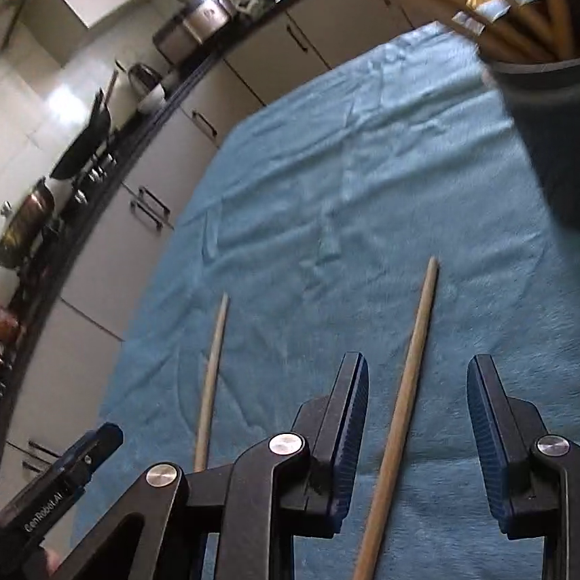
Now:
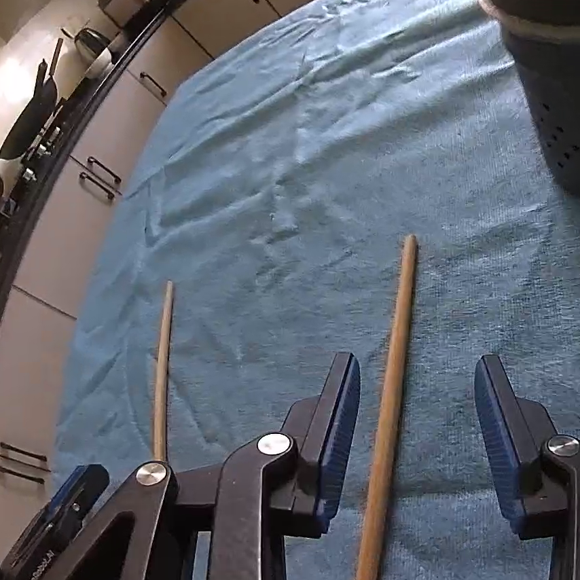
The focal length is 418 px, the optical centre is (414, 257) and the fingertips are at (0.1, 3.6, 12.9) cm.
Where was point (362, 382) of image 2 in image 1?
[387, 371]
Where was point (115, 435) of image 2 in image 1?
[159, 424]
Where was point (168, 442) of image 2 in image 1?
[211, 427]
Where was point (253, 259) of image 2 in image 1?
[302, 278]
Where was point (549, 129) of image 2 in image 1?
[538, 172]
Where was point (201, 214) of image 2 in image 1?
[255, 240]
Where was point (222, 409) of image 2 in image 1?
[265, 398]
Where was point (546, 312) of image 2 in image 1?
[536, 316]
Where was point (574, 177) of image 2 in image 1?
[559, 210]
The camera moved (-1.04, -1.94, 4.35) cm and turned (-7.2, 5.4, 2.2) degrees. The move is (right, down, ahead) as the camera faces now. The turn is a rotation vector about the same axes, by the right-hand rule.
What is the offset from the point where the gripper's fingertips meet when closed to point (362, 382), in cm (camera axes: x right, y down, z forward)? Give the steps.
Same point in image 1: (387, 371)
Lens distortion: small
Corrected for the turn = (387, 371) rotated by (7.2, -5.4, -2.2) degrees = (352, 319)
Shift in y = 319 - 382 = -63 px
Pixels from centre = 319 - 257 = 62 px
Depth = (focal length × move down - pixels from centre × move ahead) / shift = (418 × (-1.94) - 62 × 4.35) / (-63) = (-810.92 - 269.7) / (-63) = -1080.62 / (-63) = 17.2 cm
Right of the camera ≈ -2.2 cm
Down from the camera ≈ 5.3 cm
From the fingertips = (right, down, depth) - fingertips = (-2.2, 5.3, 17.2) - (0.1, 3.6, 12.9) = (-2.3, 1.7, 4.3) cm
If I closed now, would that point be between the fingertips? no
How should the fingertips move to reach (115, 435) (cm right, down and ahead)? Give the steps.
Same point in image 1: (159, 424)
Lens distortion: too large to triangulate
Depth ≈ 22.8 cm
Right of the camera ≈ -21.9 cm
Down from the camera ≈ 13.1 cm
From the fingertips = (right, down, depth) - fingertips = (-21.9, 13.1, 22.8) - (0.1, 3.6, 12.9) = (-22.0, 9.5, 9.9) cm
If I closed now, would that point be between the fingertips? no
